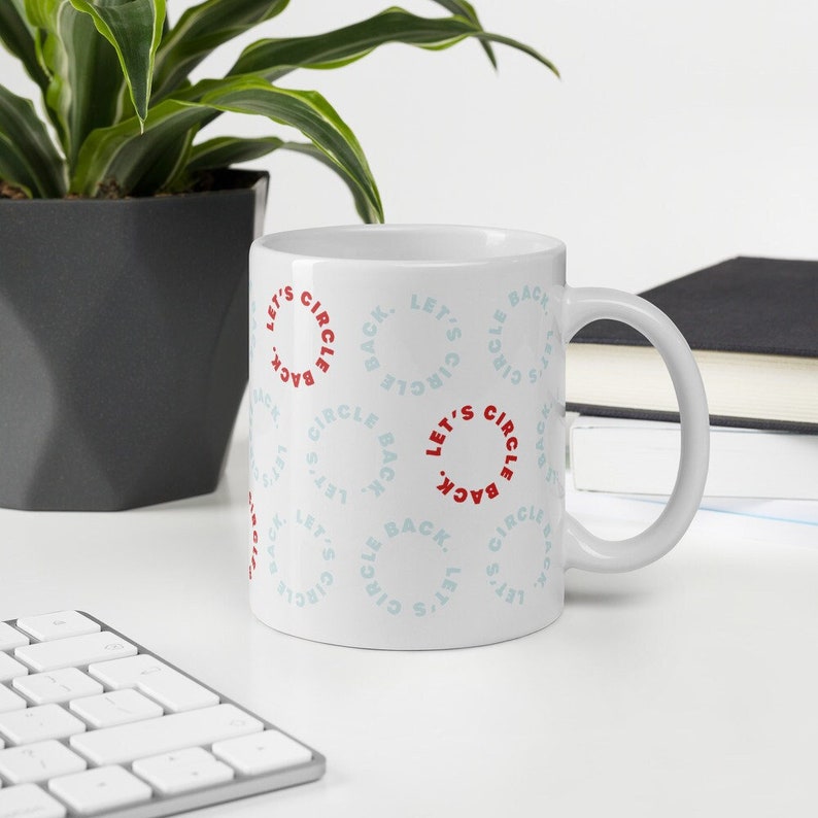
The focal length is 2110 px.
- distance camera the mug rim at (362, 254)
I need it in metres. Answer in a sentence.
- The distance between the lens and the mug rim at (362, 254) is 0.578m.
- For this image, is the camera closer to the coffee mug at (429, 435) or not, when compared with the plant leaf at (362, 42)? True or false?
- True
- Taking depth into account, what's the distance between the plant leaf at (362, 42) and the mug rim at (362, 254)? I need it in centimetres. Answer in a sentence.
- The 3D distance between the plant leaf at (362, 42) and the mug rim at (362, 254) comes to 10.2cm.
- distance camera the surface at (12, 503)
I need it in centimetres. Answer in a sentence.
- The camera sees the surface at (12, 503) at a depth of 65.4cm.
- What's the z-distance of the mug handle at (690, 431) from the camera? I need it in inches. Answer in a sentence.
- The camera sees the mug handle at (690, 431) at a depth of 21.4in.
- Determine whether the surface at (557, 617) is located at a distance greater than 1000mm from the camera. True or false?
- False
